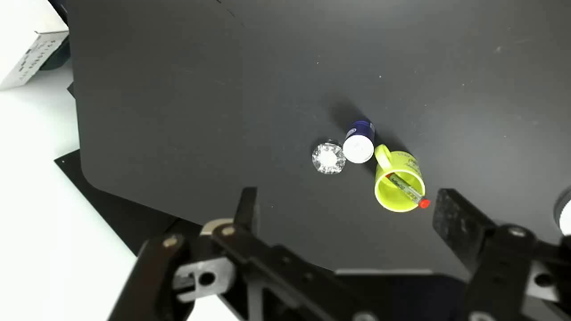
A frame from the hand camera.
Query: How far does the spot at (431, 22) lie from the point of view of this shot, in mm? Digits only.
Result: 561
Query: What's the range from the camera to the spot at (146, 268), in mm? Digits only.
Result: 95
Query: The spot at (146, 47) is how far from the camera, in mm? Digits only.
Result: 717
